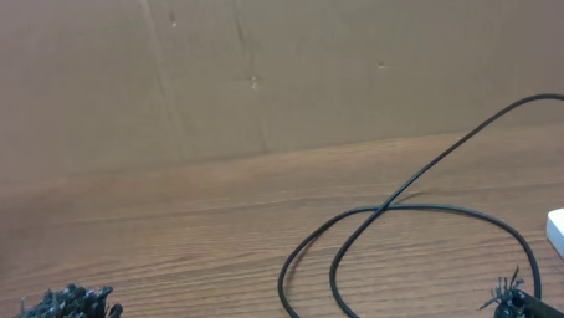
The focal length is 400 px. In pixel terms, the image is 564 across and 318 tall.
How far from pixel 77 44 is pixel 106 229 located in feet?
1.007

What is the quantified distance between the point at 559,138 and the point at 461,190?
179 millimetres

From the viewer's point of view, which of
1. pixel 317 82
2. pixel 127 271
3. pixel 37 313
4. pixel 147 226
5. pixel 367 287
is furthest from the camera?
pixel 317 82

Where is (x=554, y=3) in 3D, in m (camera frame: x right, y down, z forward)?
(0.350, -0.200, 0.496)

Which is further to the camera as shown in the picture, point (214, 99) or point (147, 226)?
point (214, 99)

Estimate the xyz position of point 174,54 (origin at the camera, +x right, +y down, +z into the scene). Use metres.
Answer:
(-0.164, -0.161, 0.628)

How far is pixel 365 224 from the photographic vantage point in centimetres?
43.3

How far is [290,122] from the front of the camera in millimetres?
639

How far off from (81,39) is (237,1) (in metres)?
0.266

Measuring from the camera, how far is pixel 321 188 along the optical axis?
1.728ft

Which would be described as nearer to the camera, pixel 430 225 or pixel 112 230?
pixel 430 225

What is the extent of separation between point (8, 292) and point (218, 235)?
243 millimetres

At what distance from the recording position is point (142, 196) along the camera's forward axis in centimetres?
61.9

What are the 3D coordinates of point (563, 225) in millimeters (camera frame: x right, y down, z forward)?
(239, 56, 327)

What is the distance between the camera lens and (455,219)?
40.9cm

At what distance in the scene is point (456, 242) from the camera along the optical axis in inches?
14.80

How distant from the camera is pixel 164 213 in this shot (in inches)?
21.92

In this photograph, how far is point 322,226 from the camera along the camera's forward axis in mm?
447

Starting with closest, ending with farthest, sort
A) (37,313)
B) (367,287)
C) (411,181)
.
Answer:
(37,313)
(367,287)
(411,181)

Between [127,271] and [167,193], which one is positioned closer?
[127,271]

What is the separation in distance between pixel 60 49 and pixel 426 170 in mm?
594

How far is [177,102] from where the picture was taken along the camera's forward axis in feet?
2.172

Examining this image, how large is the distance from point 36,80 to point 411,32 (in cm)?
61.1
